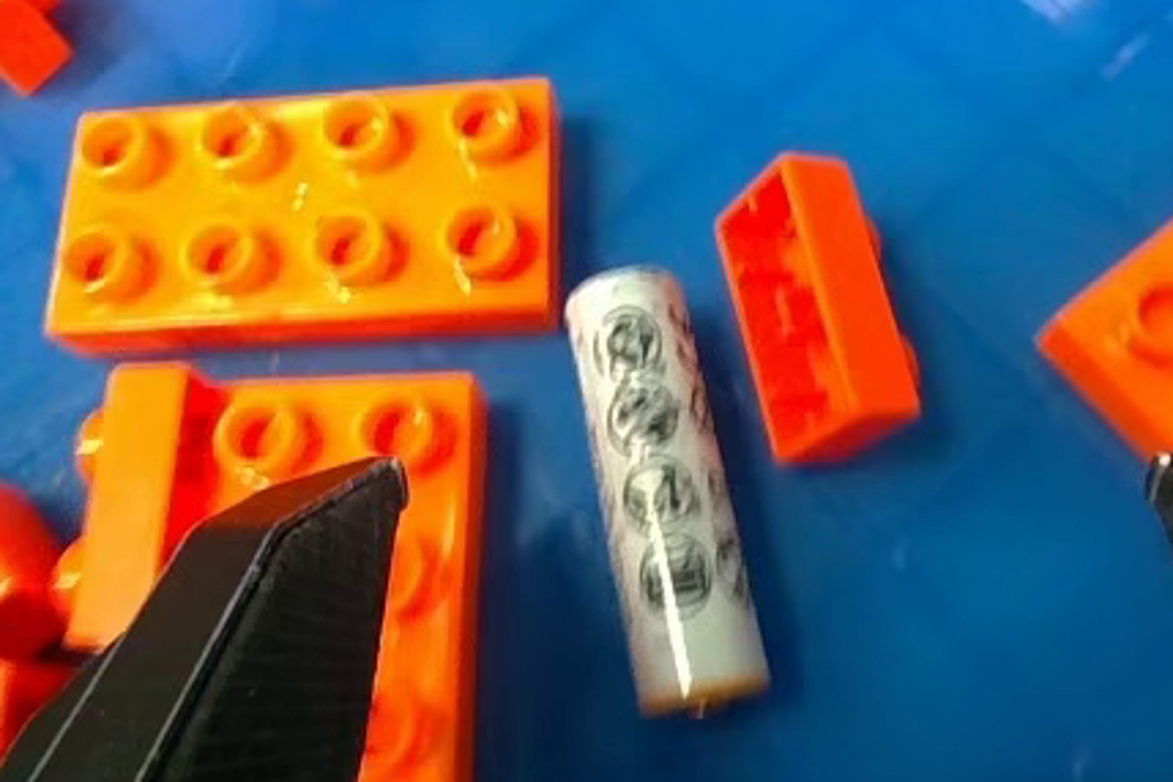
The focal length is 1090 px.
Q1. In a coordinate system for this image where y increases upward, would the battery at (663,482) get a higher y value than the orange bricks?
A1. no

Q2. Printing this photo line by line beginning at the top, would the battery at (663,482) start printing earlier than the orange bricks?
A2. no

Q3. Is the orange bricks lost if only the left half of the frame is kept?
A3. no

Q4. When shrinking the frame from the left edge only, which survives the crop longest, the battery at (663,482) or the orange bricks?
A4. the battery

